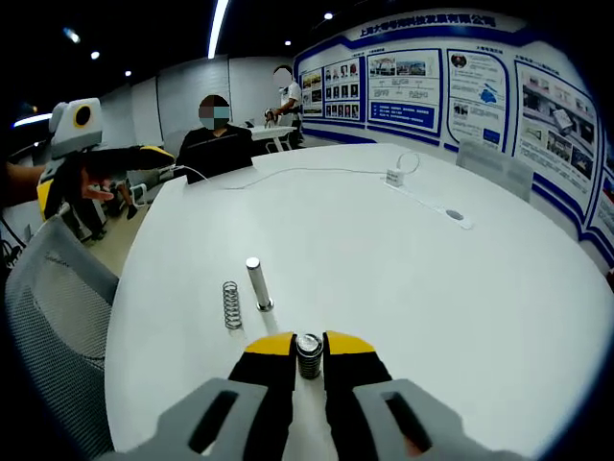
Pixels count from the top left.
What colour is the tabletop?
The tabletop is white.
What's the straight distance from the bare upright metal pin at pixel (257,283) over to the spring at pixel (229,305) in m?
0.051 m.
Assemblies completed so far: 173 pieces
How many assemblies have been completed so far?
So far, 173 pieces have been completed.
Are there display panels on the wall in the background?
Yes, there are.
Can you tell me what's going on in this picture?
A black, grey and yellow gripper is holding a small metal part over a table with a loose spring and a metal pin on it, in a room with display panels on the wall.
